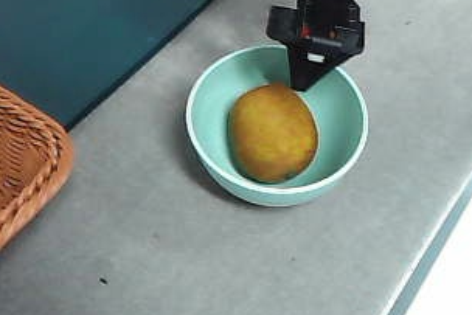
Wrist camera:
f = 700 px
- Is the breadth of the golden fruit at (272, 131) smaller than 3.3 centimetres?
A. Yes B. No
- B
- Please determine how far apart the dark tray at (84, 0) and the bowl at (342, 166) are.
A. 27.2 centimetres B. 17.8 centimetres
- A
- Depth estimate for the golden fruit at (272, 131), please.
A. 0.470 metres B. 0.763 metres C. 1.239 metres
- A
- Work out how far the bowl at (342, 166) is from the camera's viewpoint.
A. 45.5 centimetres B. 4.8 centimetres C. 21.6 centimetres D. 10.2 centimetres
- A
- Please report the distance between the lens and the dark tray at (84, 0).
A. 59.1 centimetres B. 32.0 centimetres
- A
